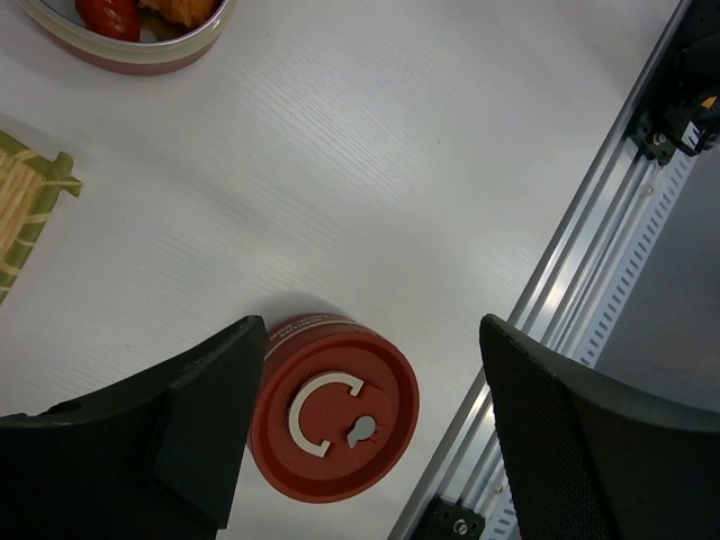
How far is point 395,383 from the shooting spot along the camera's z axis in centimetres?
30.0

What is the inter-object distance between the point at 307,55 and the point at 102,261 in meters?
0.19

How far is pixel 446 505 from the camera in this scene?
40.5 centimetres

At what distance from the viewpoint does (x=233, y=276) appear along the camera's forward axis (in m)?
0.30

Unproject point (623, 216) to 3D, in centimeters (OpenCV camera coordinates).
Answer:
(27.5, -5.8, 46.4)

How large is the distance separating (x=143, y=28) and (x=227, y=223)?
12.0 cm

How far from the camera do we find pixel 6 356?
0.824ft

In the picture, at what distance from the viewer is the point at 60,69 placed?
0.24m

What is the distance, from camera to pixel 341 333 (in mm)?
272

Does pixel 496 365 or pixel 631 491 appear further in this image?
pixel 496 365

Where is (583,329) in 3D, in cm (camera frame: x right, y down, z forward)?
(22.8, 6.1, 45.8)

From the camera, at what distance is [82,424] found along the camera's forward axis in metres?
0.06

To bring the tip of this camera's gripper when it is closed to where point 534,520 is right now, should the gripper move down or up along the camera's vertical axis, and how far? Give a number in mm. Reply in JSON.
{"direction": "down", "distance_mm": 38}

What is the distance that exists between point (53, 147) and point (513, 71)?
1.141ft

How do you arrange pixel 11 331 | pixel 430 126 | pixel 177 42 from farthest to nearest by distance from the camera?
pixel 430 126 → pixel 11 331 → pixel 177 42

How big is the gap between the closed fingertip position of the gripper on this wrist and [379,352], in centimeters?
14.4

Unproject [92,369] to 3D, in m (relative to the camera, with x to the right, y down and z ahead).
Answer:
(-0.170, 0.062, 0.271)

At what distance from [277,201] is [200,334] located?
10.4 centimetres

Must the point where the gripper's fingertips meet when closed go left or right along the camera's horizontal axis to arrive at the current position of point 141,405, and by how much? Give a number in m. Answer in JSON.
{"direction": "left", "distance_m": 0.040}

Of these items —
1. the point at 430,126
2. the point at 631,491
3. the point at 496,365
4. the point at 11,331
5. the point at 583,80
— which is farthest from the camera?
the point at 583,80

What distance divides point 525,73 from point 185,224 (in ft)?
1.02

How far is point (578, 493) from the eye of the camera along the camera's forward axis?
7.8 centimetres

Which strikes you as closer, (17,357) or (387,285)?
(17,357)

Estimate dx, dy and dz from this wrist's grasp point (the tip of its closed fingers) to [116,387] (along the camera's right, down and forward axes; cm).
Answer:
(-5.2, 0.5, -6.0)

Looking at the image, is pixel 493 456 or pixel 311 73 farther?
pixel 493 456

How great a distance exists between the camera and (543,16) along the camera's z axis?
1.261 ft

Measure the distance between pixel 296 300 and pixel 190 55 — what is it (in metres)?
0.17
